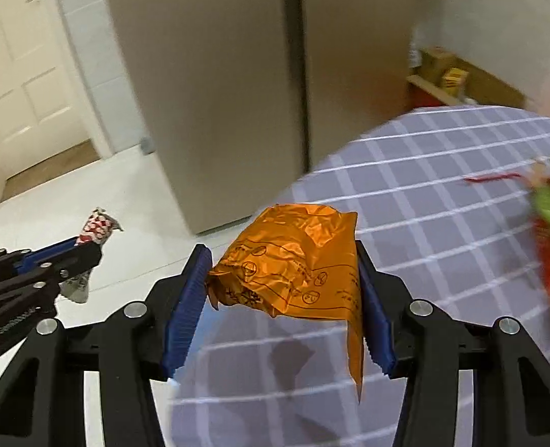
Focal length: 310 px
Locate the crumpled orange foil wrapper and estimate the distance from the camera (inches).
column 292, row 267, 4.1in

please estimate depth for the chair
There isn't a chair in this view.

